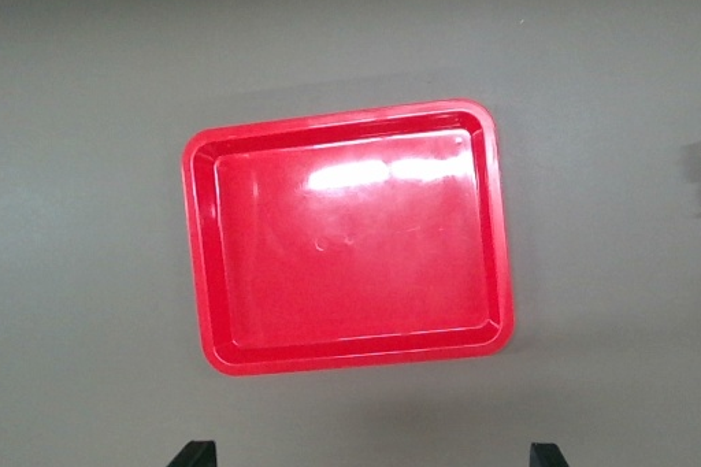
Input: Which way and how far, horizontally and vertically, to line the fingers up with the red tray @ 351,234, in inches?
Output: left 2.1, then up 1.8
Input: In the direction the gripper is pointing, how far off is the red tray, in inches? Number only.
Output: 16.5
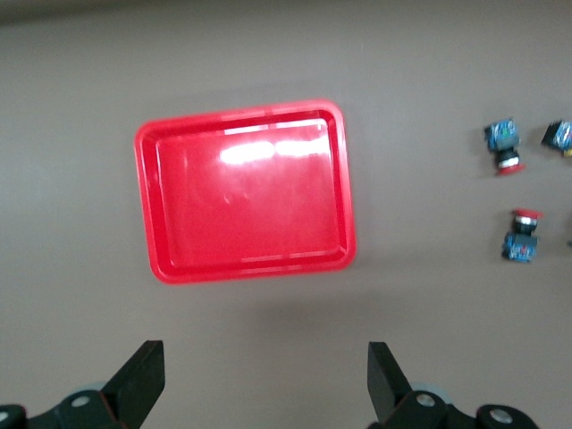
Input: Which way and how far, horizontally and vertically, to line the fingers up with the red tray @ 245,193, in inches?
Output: left 2.4, then up 2.6
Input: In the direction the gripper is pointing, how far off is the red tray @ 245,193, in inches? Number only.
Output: 16.2
